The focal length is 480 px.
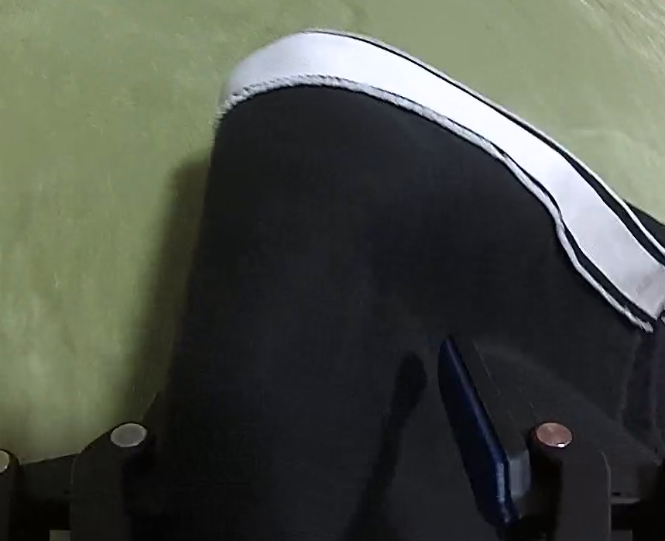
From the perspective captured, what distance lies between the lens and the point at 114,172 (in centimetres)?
19.2

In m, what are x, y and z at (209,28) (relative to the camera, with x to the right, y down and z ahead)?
(-0.074, -0.142, 0.250)

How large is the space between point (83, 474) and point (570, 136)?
15.72 inches

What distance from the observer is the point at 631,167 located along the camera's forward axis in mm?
381

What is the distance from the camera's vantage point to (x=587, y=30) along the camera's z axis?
0.49m

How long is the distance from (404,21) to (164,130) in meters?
0.22

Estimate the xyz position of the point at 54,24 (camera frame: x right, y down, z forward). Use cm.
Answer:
(-15.7, -13.3, 20.7)

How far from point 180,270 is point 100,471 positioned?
12.6cm

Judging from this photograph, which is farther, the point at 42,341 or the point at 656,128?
the point at 656,128

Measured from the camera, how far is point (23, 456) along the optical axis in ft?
0.44

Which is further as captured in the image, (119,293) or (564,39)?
(564,39)

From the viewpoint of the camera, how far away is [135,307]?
0.17m

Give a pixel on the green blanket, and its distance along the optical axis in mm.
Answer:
(0, 111), 178 mm

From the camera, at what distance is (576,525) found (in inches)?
2.21

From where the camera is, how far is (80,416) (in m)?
0.15

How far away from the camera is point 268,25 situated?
10.57 inches

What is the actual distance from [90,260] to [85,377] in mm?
48
